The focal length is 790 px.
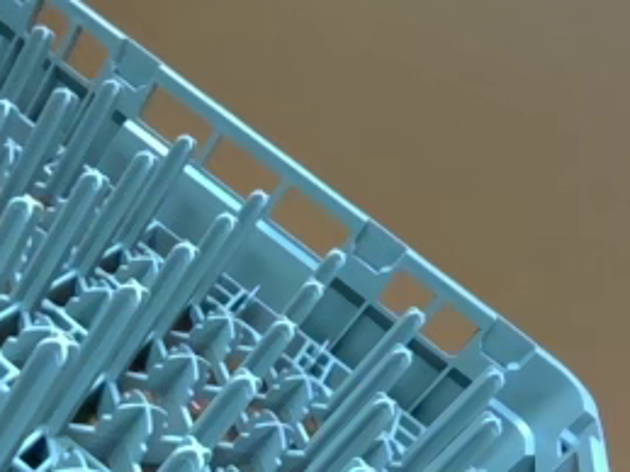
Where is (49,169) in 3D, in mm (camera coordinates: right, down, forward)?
(-156, -39, 454)

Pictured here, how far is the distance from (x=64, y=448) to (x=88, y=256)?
121mm

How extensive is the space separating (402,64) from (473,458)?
0.970ft

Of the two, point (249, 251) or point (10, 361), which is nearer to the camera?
point (10, 361)

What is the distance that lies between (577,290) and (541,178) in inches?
3.48

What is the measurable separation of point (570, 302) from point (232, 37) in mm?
333

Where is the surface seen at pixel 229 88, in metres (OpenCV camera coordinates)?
(-0.071, -0.120, 0.646)

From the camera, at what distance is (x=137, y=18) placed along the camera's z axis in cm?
65.6

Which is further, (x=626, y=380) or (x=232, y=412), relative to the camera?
(x=626, y=380)

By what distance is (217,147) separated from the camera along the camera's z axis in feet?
1.586

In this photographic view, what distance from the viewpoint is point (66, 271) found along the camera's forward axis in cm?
39.6

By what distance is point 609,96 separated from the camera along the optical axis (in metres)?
0.563

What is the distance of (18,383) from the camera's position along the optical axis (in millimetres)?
239

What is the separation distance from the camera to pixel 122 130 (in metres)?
0.481

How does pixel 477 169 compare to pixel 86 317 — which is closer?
pixel 86 317

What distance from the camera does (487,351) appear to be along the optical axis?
0.475 m

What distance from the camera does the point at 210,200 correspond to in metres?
0.475

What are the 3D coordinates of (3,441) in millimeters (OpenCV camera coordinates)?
(-102, 68, 250)

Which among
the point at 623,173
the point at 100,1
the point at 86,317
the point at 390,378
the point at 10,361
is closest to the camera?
the point at 10,361

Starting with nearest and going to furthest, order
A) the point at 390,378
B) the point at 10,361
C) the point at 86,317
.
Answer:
the point at 10,361
the point at 86,317
the point at 390,378

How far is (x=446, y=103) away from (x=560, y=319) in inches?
7.27

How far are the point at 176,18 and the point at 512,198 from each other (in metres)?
0.304

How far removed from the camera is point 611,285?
0.595 metres
